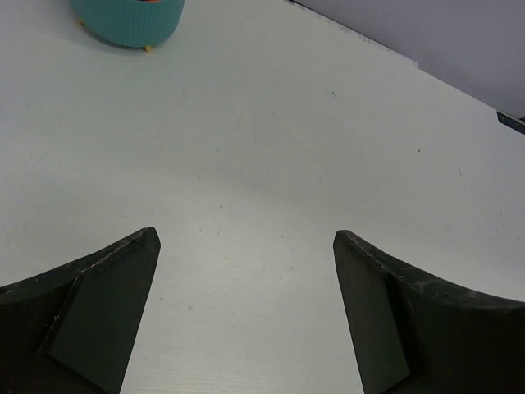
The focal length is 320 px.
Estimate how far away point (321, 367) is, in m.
0.415
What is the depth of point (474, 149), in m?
0.695
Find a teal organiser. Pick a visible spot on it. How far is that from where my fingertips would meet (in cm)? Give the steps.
Where the fingertips would meet: at (244, 236), depth ~ 14.9 cm
Teal organiser: at (134, 24), depth ~ 39.3 cm
Forward = object depth - fingertip depth = 39.3 - 14.9 = 24.4 cm
Right of the fingertips ~ -14.5 cm
Down from the fingertips ~ -23.3 cm
Straight-line distance = sqrt(forward**2 + right**2 + down**2) = sqrt(24.4**2 + (-14.5)**2 + (-23.3)**2) = 36.7 cm
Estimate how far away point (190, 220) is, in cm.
40.7
